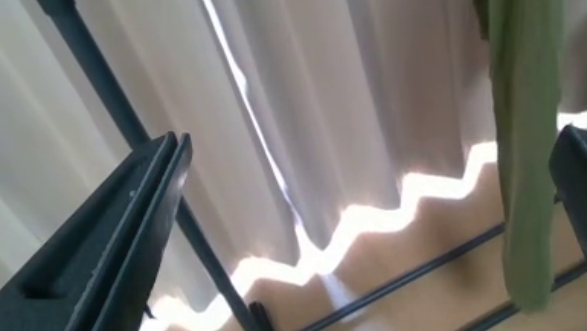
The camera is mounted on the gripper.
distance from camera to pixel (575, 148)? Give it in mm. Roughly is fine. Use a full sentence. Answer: From the lens, pixel (575, 148) is about 127 mm away.
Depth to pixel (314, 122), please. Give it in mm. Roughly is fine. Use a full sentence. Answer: The distance between the lens and pixel (314, 122) is 802 mm.
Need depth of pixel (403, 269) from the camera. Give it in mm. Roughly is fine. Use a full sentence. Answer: By my estimate, pixel (403, 269) is 954 mm from the camera.
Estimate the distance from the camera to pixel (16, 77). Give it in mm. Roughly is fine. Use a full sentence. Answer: The camera is separated from pixel (16, 77) by 615 mm.
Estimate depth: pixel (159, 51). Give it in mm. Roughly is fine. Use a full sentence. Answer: The distance from the camera to pixel (159, 51) is 636 mm.
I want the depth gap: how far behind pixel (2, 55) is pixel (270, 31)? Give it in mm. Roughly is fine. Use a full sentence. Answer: The offset in depth of pixel (270, 31) relative to pixel (2, 55) is 97 mm.
